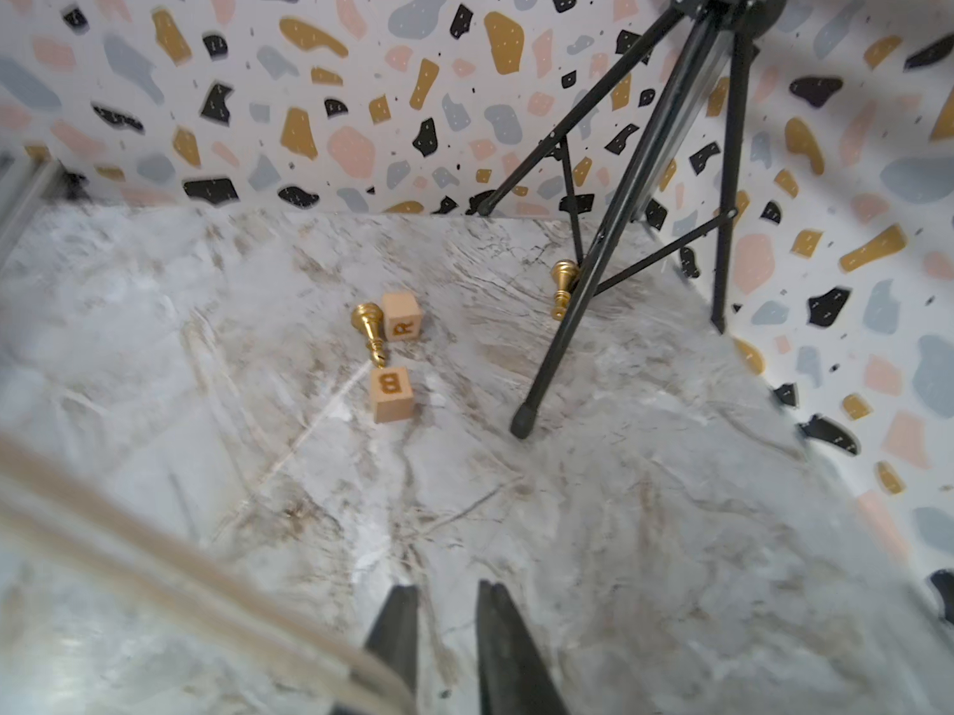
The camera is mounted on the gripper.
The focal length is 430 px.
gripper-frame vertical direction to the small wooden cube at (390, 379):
down
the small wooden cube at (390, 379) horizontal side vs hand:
left
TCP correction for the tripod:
right 18.2 cm, up 15.5 cm
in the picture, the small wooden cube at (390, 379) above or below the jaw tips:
above
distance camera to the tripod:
27.9 cm
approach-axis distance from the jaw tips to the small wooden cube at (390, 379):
23.0 cm
